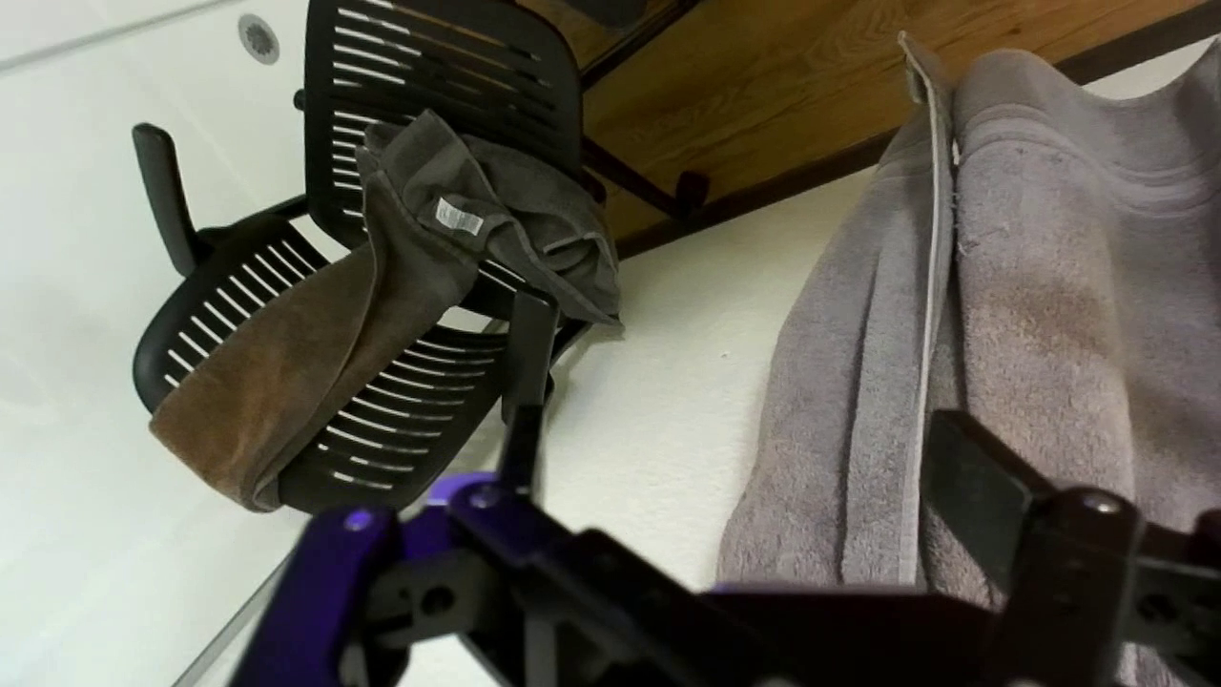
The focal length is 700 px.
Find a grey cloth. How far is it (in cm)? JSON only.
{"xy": [481, 194], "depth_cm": 97.1}
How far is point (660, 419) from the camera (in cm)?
86.2
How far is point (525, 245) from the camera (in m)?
0.979
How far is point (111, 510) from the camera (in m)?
1.115
